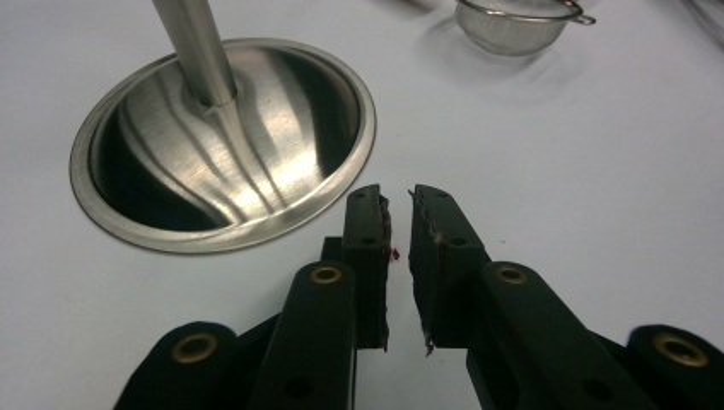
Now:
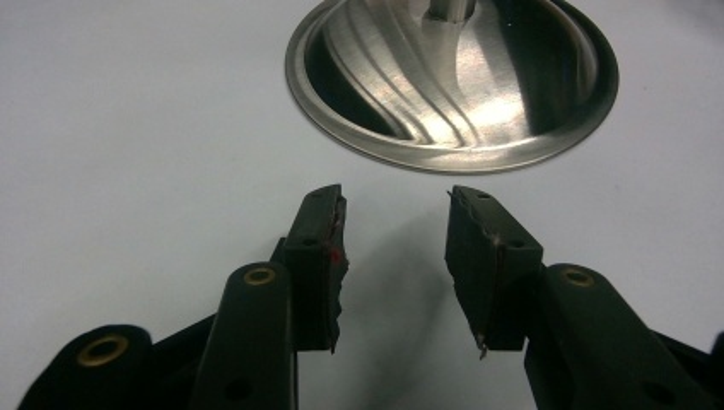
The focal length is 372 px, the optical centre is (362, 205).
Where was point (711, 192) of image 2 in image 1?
hidden
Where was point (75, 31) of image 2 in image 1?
out of view
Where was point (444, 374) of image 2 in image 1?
out of view
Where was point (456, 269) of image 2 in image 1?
on the gripper
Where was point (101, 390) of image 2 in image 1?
on the gripper
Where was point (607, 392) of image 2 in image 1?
on the gripper
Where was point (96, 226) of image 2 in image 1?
out of view
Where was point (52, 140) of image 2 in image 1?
out of view
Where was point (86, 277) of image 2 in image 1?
out of view
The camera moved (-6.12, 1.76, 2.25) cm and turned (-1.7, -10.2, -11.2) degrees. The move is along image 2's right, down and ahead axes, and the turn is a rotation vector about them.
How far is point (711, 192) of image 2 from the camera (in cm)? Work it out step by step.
Match in image 1: hidden, so can't triangulate
Depth by eye ≈ 12.4 cm
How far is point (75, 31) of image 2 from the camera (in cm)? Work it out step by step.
Match in image 1: out of view, so can't triangulate
Depth by eye ≈ 20.1 cm
